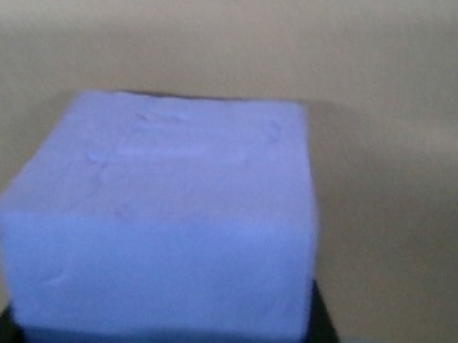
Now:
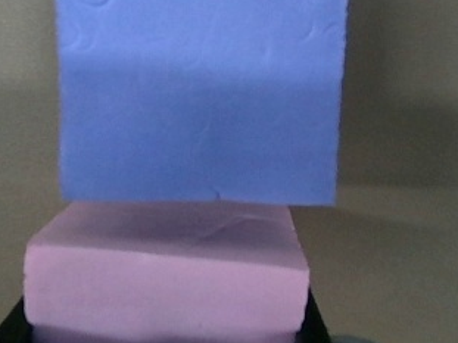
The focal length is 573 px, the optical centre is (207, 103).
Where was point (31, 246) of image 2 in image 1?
moved
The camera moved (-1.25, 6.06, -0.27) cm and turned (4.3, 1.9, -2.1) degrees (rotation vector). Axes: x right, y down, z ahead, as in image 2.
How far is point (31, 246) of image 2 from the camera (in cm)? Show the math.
Match in image 1: it moved, so can't triangulate
Depth by eye ~ 11.7 cm
